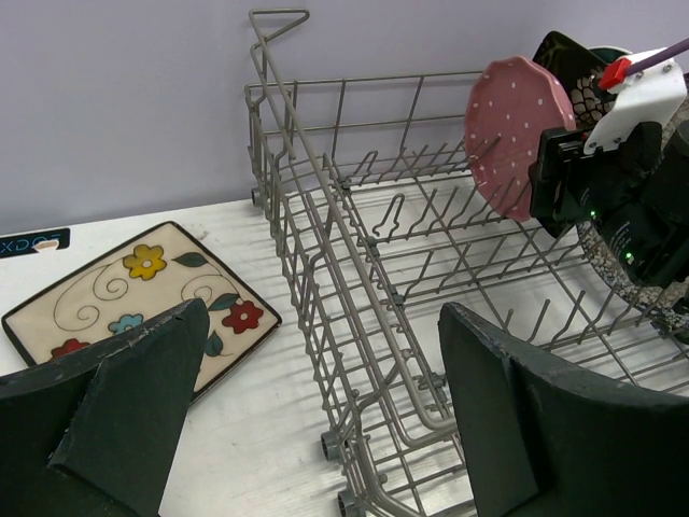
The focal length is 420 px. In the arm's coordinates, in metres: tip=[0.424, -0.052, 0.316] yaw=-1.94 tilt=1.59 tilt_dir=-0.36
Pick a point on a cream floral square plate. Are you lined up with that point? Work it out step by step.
Cream floral square plate: pixel (135, 296)
Where the gripper would land, going straight down: (291, 495)
Gap right in the picture ≈ -0.192 m
Gap up in the picture ≈ 0.191 m
Picture right, in the arm's axes = (cos(yaw), sin(yaw)) = (cos(-1.94), sin(-1.94)) = (-0.361, -0.933)
Picture up, in the arm's axes = (-sin(yaw), cos(yaw)) = (0.933, -0.361)
Move = gap right * picture right + gap up * picture up = -0.192 * (-0.361, -0.933) + 0.191 * (0.933, -0.361) = (0.248, 0.110) m
New position = tip + move = (0.424, -0.052) + (0.248, 0.110) = (0.672, 0.058) m
Length of the move = sqrt(0.248^2 + 0.110^2) = 0.271 m
Lined up (within 0.02 m)? 0.271 >= 0.02, so no
